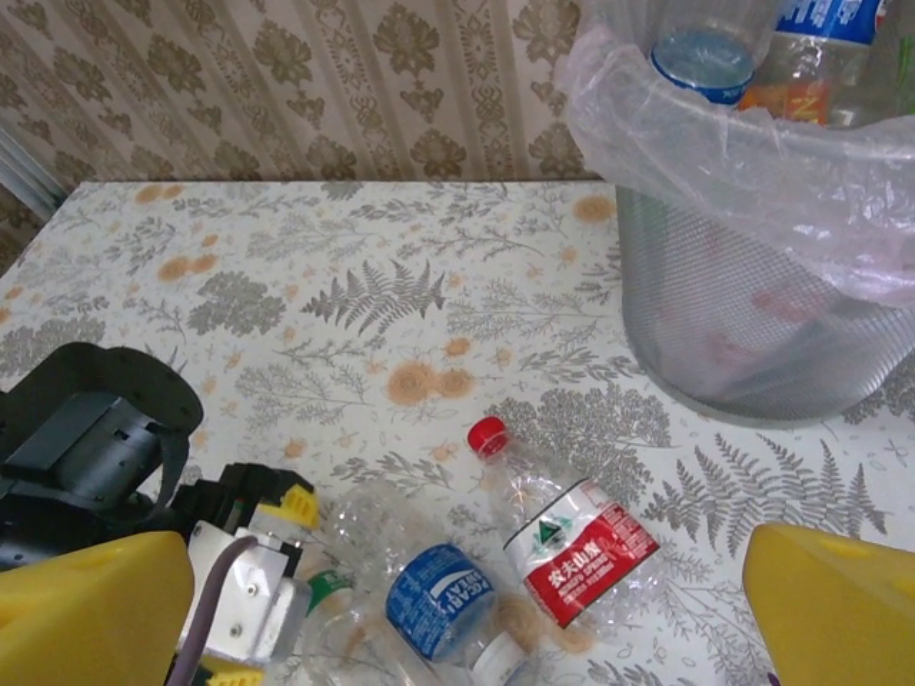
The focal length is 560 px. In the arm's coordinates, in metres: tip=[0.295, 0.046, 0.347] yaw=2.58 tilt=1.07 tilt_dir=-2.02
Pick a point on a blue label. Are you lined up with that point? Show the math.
Blue label: at (439, 586)
Where the gripper would land, going straight down: below the image
Offset right in the image ≈ -0.072 m
Offset up in the image ≈ 0.055 m
Image right, in the arm's axes = (cos(yaw), sin(yaw)) = (cos(2.58), sin(2.58)) = (-0.846, 0.533)
Image up, in the arm's axes = (-sin(yaw), cos(yaw)) = (-0.533, -0.846)
Move = offset right · image right + offset up · image up = -0.072 · (-0.846, 0.533) + 0.055 · (-0.533, -0.846) = (0.032, -0.085) m
Target = tip + move = (0.295, 0.046) + (0.032, -0.085) = (0.327, -0.039) m
Distance to move = √(0.032² + (-0.085)²) = 0.091 m
Lined up (within 0.02 m)? 0.091 ≥ 0.02, so no
